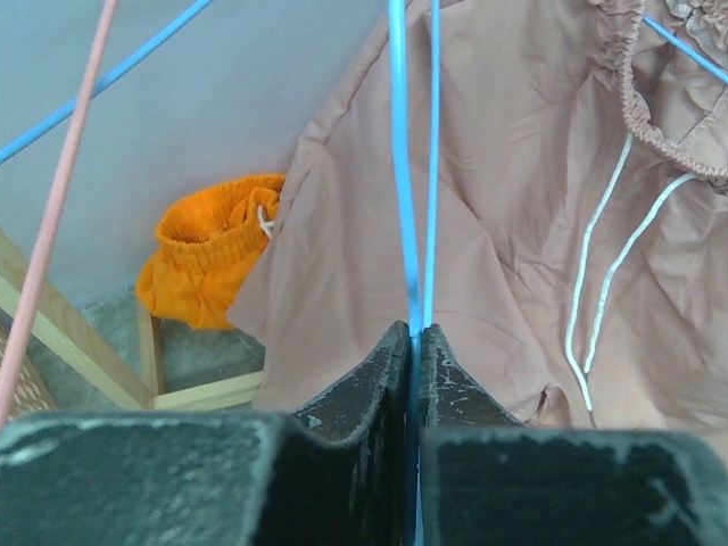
Question: Should a rope on the dusty-pink garment @ (698, 286) be pulled rightwards to centre it in the frame? Answer in JSON.
Answer: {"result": "no"}

Question: If the camera had to dodge the dusty-pink garment @ (698, 286), which way should it dodge, right or left? Answer in JSON.
Answer: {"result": "left"}

